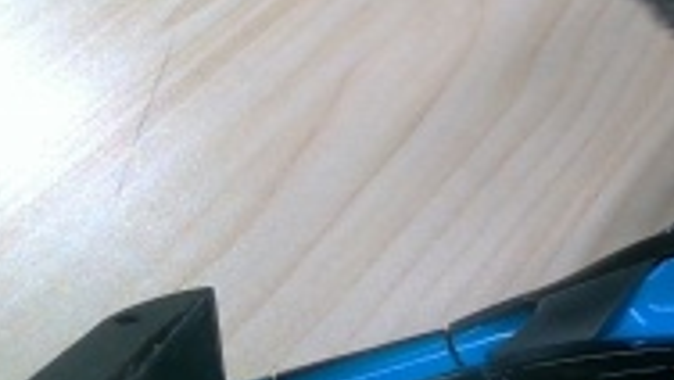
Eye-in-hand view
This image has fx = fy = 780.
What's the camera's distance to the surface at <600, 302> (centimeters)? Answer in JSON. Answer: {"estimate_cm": 10.2}
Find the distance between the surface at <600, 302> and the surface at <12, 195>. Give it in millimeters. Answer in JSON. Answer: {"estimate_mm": 120}
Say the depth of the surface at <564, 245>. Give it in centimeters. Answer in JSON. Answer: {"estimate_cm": 14.3}
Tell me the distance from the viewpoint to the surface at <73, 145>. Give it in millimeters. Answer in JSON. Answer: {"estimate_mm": 176}
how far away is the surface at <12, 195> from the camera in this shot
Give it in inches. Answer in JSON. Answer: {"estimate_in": 6.7}
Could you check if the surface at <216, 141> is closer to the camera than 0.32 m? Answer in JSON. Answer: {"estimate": true}
